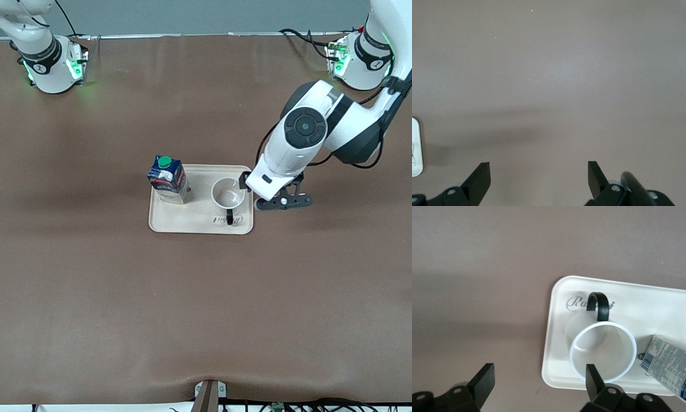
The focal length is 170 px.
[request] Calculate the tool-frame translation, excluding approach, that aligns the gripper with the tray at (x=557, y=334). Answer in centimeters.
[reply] right: 2.3 cm / up: 0.5 cm
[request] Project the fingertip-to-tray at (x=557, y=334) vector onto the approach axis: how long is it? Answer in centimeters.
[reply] 14.4 cm
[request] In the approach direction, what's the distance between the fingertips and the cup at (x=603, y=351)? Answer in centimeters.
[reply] 13.1 cm
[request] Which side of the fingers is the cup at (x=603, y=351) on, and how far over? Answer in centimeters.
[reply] right: 10.6 cm
